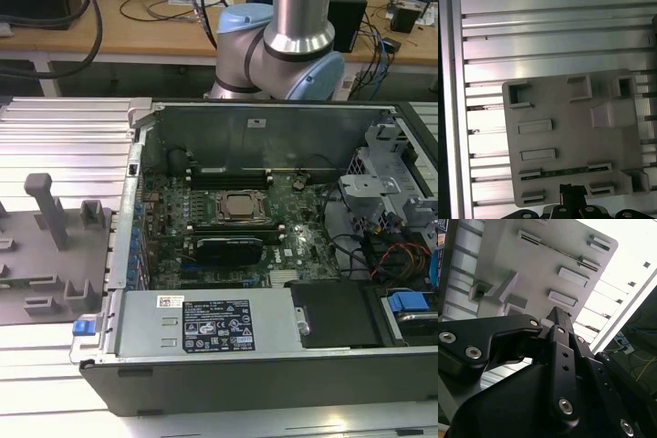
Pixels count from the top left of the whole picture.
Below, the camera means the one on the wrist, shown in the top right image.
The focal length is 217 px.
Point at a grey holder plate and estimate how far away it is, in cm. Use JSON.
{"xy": [570, 137], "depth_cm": 35.5}
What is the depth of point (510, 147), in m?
0.35
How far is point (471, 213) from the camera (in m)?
0.35
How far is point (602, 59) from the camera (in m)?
0.37
